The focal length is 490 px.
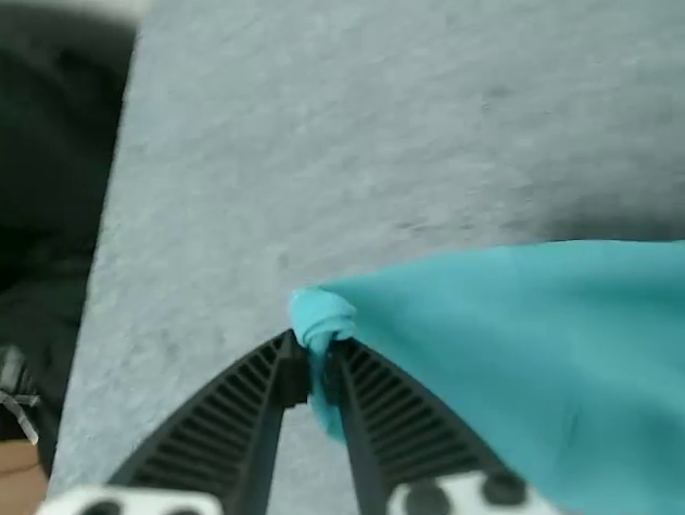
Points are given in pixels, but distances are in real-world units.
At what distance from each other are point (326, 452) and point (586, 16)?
0.817 ft

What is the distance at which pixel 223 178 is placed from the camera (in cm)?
29.5

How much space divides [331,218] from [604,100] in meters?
0.143

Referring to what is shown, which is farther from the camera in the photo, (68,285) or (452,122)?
(68,285)

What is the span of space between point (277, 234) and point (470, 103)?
124mm

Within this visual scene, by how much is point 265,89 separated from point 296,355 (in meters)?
0.211

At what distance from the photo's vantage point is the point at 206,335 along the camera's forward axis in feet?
0.970

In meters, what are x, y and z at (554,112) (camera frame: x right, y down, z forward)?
(0.103, -0.070, 0.243)

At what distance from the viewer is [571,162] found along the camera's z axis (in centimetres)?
23.7

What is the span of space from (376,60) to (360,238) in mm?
99

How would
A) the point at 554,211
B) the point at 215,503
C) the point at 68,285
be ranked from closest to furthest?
the point at 215,503
the point at 554,211
the point at 68,285

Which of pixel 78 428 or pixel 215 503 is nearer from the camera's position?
pixel 215 503

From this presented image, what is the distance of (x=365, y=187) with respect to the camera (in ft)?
0.869

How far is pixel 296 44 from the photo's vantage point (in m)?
0.285

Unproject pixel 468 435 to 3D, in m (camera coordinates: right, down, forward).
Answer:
(0.023, 0.032, 0.091)

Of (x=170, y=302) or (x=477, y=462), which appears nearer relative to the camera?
(x=477, y=462)

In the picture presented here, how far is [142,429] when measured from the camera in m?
0.307

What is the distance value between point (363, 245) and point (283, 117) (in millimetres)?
89

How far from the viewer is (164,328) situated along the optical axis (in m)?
0.308

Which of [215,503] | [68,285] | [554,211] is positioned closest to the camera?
[215,503]

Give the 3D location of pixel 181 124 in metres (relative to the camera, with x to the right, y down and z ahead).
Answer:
(-0.103, -0.085, 0.316)

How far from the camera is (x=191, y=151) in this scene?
0.308m

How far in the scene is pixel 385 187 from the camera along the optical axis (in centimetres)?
26.2
